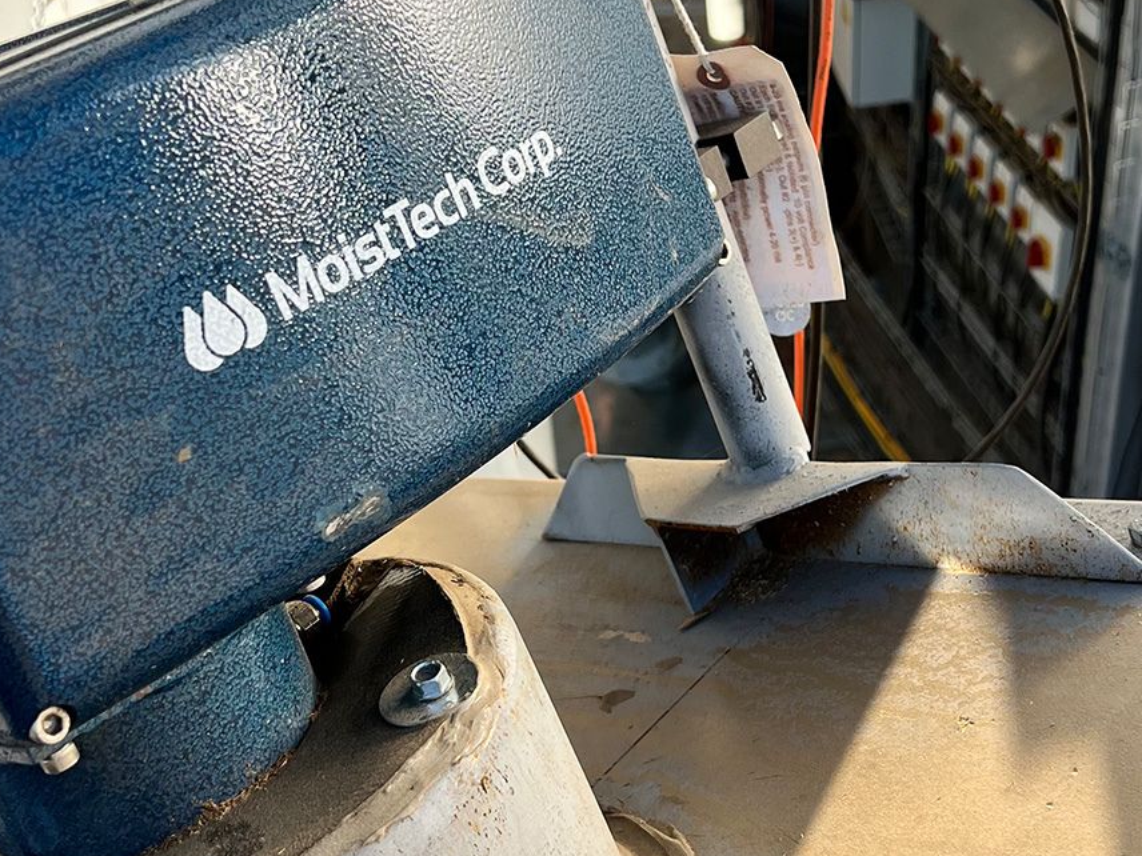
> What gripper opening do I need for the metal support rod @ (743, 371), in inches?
1.8 in.
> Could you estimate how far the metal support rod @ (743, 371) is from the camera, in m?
1.383 m.
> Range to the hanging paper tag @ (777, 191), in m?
1.369 m.
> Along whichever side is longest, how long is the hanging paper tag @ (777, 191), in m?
0.159 m.
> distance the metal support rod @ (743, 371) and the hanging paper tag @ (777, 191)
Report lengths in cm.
10.3 cm.
